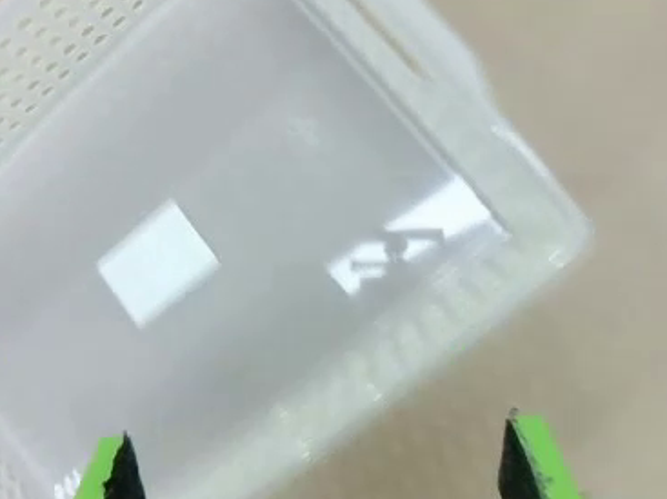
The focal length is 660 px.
**To pick up the small white label seen at x=162, y=260, how wide is it across? Round it.**
2 inches

